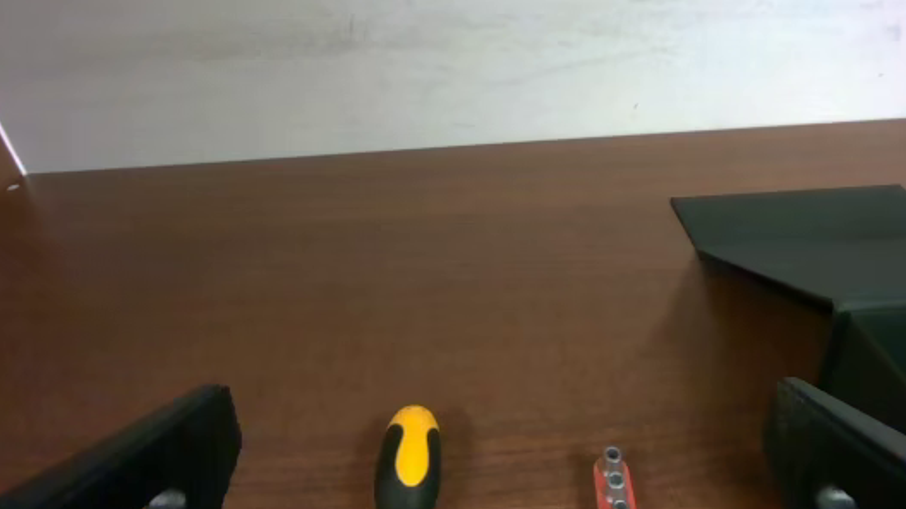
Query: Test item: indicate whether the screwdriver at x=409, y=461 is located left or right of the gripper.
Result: Left
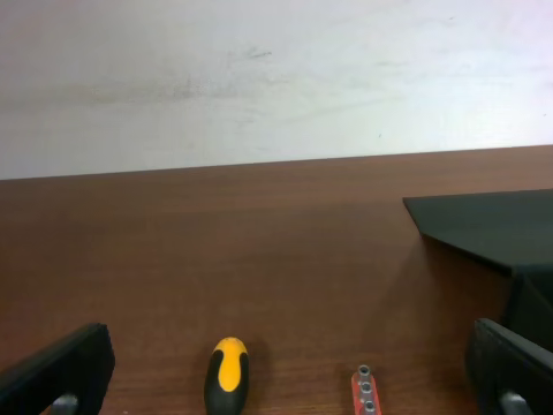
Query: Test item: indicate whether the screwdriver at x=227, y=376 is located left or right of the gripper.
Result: Left
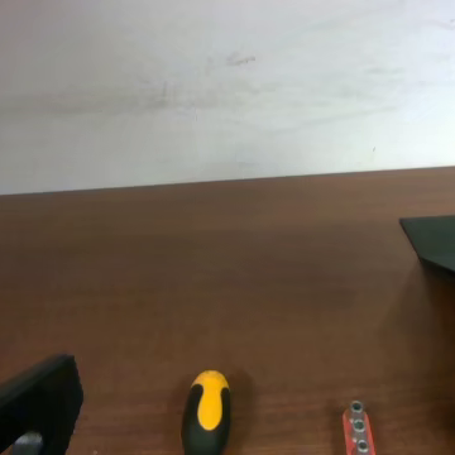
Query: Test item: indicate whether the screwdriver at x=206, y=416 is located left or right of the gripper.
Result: Left
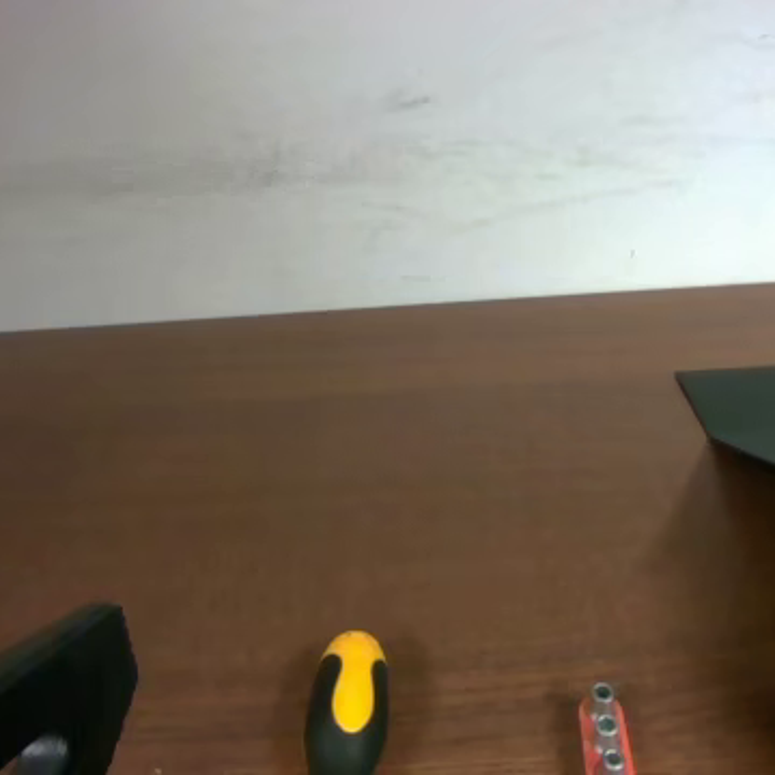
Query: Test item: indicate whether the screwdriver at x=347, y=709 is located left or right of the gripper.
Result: Left
